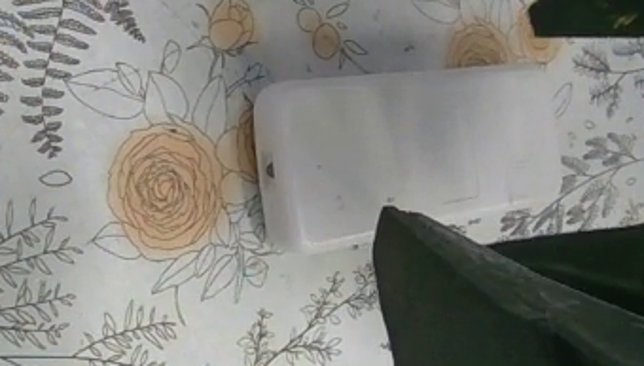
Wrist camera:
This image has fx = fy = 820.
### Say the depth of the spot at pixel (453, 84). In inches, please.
about 11.7 in

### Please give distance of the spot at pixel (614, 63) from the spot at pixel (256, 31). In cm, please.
about 19.4 cm

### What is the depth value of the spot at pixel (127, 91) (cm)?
about 23.4 cm

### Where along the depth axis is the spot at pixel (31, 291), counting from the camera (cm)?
about 21.5 cm

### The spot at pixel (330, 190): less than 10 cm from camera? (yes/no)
no

